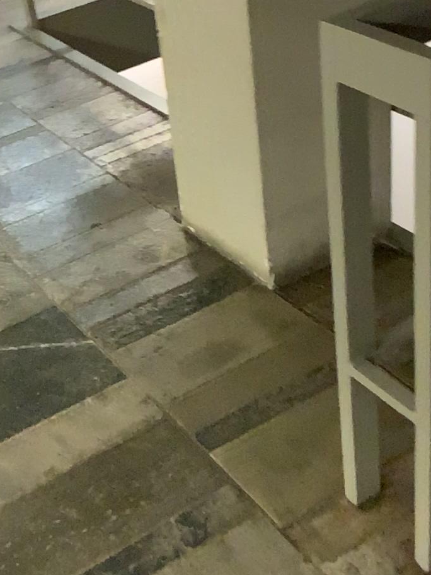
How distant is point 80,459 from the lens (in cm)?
197

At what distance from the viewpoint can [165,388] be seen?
2.11 meters

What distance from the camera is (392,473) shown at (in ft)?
6.08

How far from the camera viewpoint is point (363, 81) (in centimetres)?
130

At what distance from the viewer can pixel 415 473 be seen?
1590 mm

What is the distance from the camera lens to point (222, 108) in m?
2.21

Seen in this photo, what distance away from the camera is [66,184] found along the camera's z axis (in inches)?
114

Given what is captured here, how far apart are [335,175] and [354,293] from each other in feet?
0.72

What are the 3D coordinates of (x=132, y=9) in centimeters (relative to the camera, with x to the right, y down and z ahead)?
(-35, -119, 422)

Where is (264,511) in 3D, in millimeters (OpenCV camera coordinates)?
(85, 396, 1833)

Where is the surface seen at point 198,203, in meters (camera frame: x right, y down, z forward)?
(-0.04, -0.21, 2.49)

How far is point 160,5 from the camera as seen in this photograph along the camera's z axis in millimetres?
2318

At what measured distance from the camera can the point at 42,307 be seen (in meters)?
2.39
